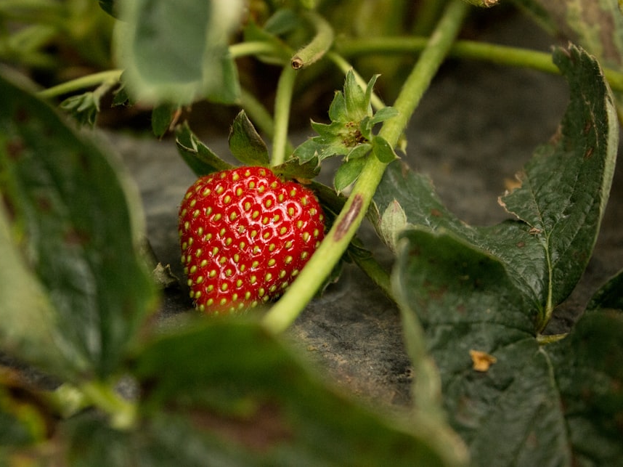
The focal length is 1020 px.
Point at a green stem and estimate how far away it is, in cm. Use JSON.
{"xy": [367, 176], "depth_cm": 22.4}
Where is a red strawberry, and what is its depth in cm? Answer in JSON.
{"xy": [246, 237], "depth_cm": 22.8}
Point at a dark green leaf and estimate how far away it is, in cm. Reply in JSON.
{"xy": [62, 213], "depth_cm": 18.1}
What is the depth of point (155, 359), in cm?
17.0
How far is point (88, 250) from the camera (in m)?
0.180
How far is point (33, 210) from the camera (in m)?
0.182
